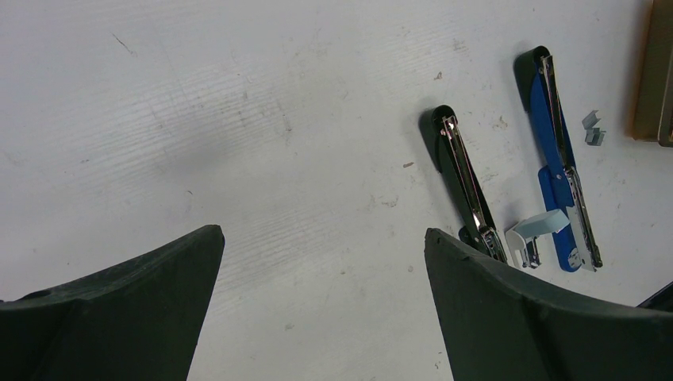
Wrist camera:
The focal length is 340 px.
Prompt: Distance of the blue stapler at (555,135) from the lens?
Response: I'd estimate 37.3 centimeters.

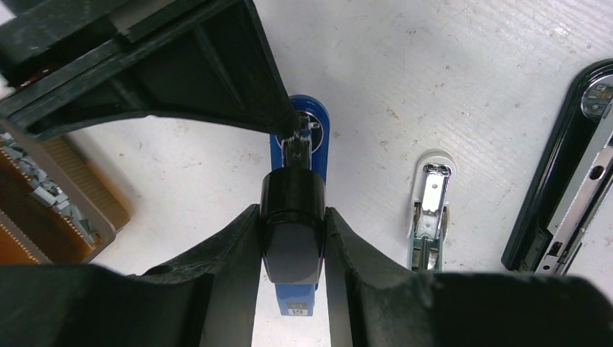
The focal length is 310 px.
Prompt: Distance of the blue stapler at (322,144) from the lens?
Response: I'd estimate 17.0 centimeters.

